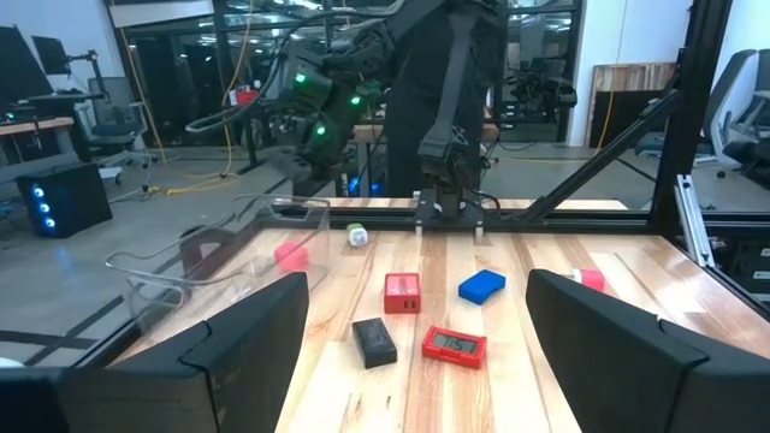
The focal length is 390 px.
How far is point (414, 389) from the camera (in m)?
0.377
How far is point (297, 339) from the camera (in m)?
0.095
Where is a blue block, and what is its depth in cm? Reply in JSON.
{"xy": [485, 283], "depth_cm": 52.2}
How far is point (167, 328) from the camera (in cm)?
45.4
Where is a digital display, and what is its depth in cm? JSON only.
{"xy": [461, 344], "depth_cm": 41.2}
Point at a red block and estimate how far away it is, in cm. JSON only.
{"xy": [402, 283], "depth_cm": 50.9}
